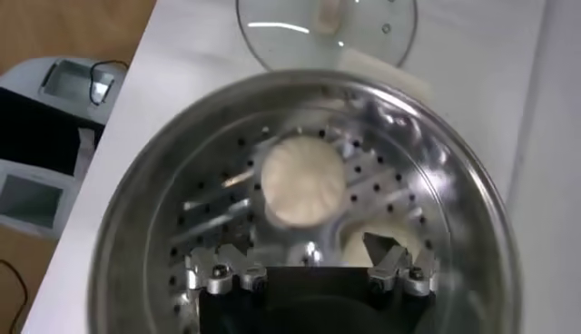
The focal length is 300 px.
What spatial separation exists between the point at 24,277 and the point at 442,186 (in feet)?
4.193

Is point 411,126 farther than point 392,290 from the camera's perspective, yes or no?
Yes

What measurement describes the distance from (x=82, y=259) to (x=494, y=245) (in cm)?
47.4

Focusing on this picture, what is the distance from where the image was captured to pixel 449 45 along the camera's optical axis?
0.477 metres

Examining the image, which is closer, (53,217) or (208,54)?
(208,54)

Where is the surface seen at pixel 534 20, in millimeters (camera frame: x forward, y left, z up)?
(494, -402, 247)

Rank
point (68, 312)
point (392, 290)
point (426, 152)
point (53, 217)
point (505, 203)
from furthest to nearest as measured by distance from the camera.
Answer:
1. point (53, 217)
2. point (505, 203)
3. point (68, 312)
4. point (426, 152)
5. point (392, 290)

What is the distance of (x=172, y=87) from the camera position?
0.433 m

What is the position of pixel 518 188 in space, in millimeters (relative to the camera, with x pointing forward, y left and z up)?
(450, -343, -30)

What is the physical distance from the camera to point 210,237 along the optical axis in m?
0.270

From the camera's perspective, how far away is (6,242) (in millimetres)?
972

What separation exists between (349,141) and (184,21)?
33.4 centimetres

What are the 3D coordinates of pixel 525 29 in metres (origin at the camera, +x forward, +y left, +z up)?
(0.491, -0.385, 0.231)

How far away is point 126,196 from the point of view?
205 millimetres

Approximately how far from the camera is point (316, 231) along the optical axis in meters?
0.277

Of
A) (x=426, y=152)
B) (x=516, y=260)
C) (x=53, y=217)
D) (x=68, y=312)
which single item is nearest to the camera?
(x=516, y=260)

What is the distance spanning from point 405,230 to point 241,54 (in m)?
0.339

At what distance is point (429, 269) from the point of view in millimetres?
152

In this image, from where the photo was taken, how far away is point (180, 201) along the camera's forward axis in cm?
27.3

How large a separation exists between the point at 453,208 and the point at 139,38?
131.8 cm

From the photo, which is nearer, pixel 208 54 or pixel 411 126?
pixel 411 126

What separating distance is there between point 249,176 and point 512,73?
0.474 metres

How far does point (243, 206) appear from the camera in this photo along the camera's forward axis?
10.89 inches
